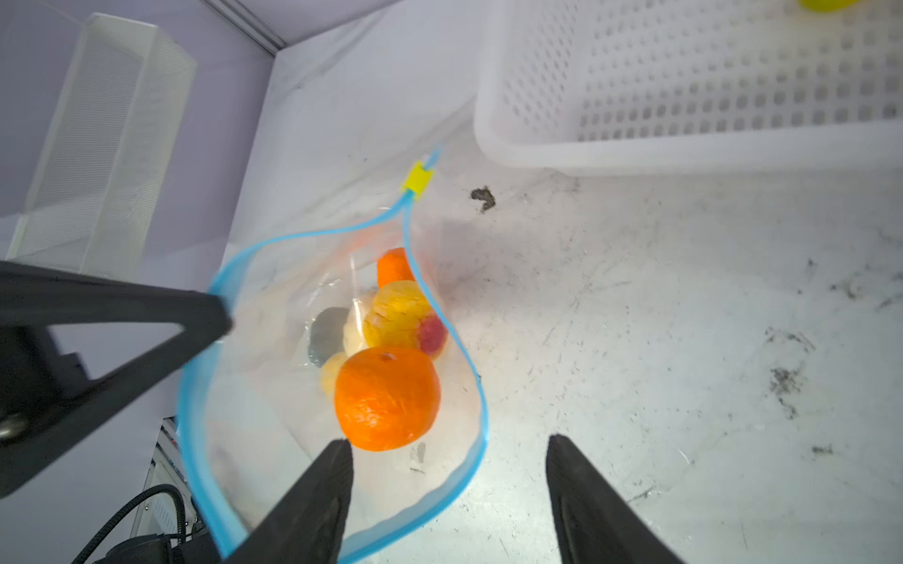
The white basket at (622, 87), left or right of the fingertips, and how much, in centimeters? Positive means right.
15.3
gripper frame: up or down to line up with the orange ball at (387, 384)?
down
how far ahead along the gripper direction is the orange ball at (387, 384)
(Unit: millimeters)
72
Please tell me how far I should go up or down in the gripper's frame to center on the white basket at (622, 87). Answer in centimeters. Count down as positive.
-9.8
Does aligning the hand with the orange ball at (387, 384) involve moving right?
no
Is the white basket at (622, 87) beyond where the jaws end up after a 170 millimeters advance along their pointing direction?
yes
